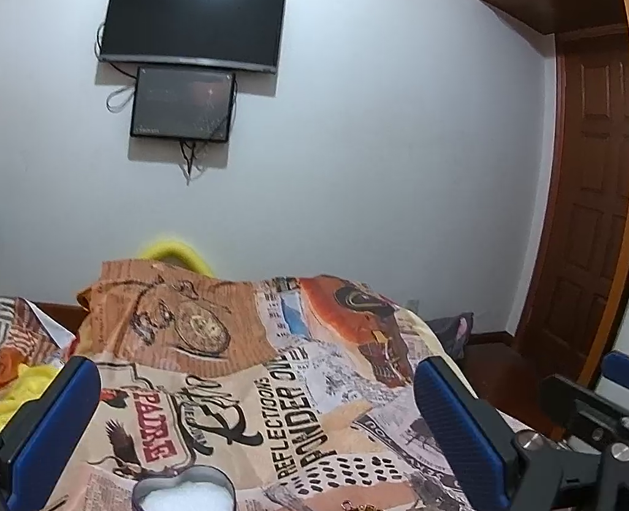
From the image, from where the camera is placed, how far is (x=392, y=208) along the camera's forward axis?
1.791 m

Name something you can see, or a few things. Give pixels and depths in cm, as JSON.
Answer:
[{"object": "bed", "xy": [318, 349], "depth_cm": 67.3}, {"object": "heart-shaped tin", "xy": [184, 510], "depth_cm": 27.5}]

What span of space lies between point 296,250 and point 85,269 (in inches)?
37.64

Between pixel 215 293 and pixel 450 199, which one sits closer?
pixel 215 293

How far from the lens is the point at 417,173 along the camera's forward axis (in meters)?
1.784

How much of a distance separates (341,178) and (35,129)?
1.378m

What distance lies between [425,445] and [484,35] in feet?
6.981

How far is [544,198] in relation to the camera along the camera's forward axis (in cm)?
203.3

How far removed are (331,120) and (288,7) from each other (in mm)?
558

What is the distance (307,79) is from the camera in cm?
151.1

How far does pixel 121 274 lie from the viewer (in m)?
0.767

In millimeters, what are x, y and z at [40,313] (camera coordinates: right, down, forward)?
(-755, 167, 840)

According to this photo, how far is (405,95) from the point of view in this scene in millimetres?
1663

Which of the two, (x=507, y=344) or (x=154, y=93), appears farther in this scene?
(x=507, y=344)

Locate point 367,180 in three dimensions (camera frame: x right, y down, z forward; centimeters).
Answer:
(25.0, -34.5, 171.4)

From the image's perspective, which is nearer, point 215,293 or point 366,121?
point 215,293

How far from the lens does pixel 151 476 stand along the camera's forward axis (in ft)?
1.067

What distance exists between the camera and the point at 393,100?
5.418ft
